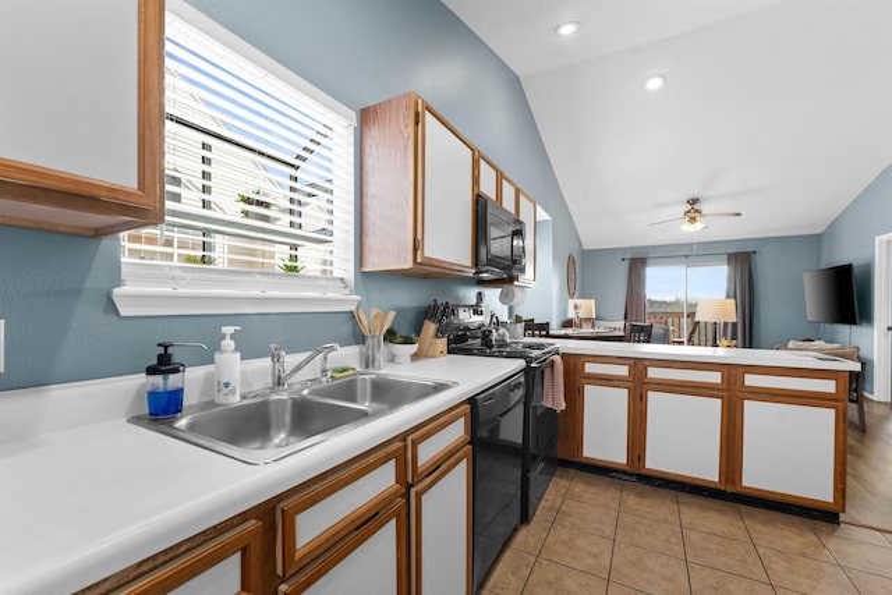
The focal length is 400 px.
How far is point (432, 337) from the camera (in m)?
2.19
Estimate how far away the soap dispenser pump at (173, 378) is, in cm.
102.3
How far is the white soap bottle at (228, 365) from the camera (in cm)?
117.5
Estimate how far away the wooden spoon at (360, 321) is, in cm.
180.1
